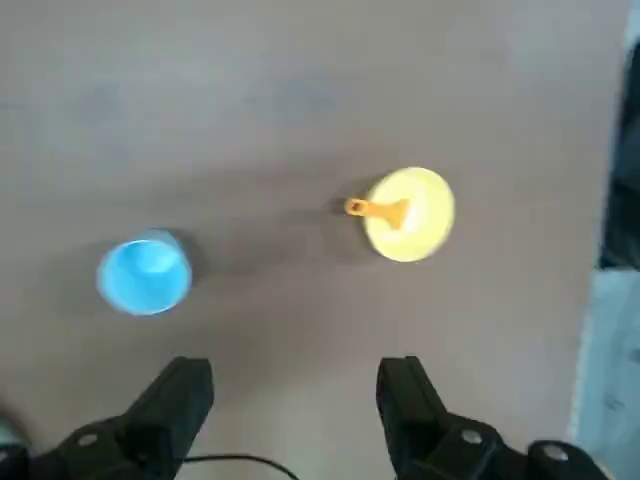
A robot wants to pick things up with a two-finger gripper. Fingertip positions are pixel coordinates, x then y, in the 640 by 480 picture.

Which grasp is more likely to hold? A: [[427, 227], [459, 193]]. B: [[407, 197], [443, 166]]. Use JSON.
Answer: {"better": "B", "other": "finger_hits_object"}

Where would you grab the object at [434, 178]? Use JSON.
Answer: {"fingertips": [[351, 244], [403, 201]]}

